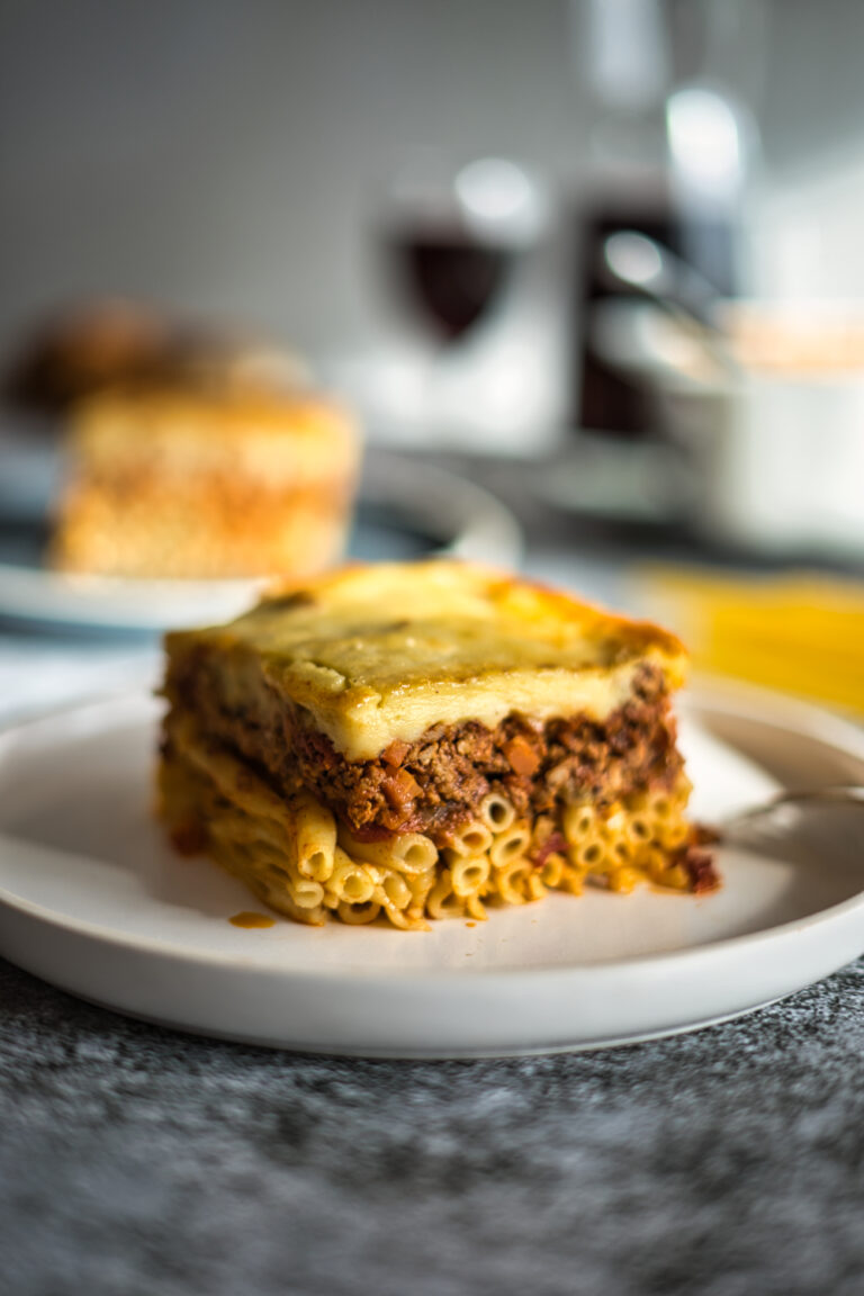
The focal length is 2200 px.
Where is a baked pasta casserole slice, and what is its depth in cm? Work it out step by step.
Location: (428, 747)
Edge pixels: (163, 735), (681, 758)
Apparent size = sqrt((681 - 163)^2 + (758 - 735)^2) = 519 px
True size: about 11.0 cm
Depth = focal length * true size / apparent size = 2200 * 11.0 / 519 = 46.6 cm
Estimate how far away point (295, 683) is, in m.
0.453
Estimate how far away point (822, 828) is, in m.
0.485
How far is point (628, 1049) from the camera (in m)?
0.423
